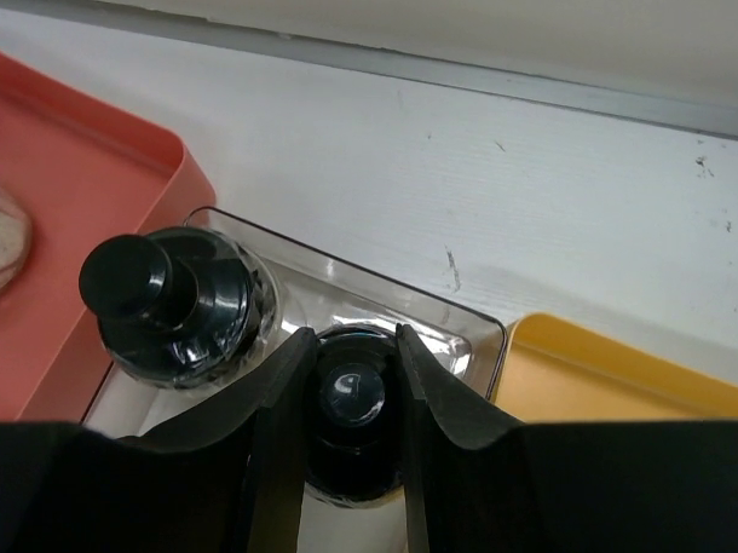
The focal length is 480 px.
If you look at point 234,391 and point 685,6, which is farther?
point 685,6

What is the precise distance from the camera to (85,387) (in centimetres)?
23.7

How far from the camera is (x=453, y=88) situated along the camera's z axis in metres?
0.317

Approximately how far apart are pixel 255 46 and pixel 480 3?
15.4 cm

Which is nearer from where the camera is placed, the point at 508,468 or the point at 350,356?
the point at 508,468

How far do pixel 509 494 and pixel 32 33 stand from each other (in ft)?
1.349

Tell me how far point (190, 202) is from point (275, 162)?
66mm

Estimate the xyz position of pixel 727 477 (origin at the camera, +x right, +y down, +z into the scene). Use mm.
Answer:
(24, 13, 31)

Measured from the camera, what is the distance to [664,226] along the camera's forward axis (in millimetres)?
292

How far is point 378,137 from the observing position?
0.998ft

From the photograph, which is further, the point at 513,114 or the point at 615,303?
the point at 513,114

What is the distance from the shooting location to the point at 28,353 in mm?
264

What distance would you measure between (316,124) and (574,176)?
167 mm

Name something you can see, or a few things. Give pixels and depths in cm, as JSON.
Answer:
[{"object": "pale-filled condiment bottle", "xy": [350, 398], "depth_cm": 11.8}, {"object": "black-knobbed bottle", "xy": [169, 300], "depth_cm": 13.6}]

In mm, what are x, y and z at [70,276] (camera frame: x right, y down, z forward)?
(-172, 0, 275)

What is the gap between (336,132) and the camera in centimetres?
30.4

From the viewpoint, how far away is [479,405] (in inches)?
3.34

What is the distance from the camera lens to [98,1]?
0.338 meters
